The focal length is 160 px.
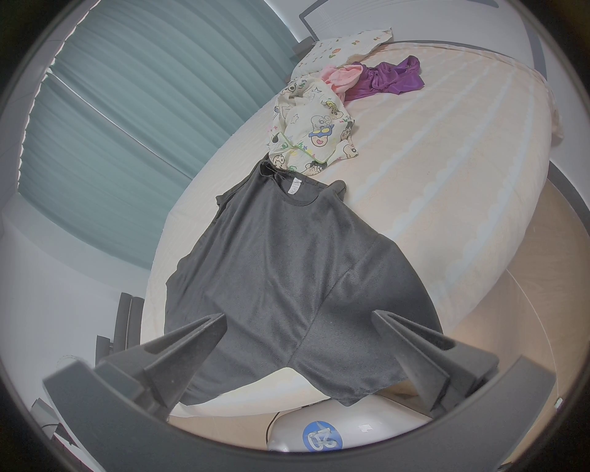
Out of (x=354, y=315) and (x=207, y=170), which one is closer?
(x=354, y=315)

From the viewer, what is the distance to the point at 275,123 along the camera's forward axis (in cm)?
30.3

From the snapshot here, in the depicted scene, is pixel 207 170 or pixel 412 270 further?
pixel 207 170

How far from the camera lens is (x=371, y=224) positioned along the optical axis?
0.182 m

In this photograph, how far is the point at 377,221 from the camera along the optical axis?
179 millimetres

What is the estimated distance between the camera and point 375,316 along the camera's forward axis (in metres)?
0.085

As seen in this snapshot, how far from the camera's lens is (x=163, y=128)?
100.3 cm

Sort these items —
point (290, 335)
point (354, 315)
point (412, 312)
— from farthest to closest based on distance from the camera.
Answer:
point (290, 335) > point (354, 315) > point (412, 312)

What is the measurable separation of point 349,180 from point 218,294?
1.014ft

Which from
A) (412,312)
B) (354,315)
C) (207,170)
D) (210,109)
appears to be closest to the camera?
(412,312)

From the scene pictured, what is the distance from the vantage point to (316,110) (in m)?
0.250

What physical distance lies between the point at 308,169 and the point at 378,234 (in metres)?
0.179

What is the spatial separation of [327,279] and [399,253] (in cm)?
8.2

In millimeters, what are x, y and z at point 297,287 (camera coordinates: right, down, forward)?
(4, 64, 191)

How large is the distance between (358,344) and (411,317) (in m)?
0.054

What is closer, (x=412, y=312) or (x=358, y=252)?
(x=412, y=312)

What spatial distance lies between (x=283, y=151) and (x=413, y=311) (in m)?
0.306

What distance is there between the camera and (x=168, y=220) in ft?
3.610

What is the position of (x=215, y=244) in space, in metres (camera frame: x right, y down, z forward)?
(-0.191, 0.021, 0.360)

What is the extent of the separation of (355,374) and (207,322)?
143 millimetres

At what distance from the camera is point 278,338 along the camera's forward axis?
0.565 feet

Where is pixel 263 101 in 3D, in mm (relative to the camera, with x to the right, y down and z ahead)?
(-295, -1273, 1218)

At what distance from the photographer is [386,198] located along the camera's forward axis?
7.22 inches
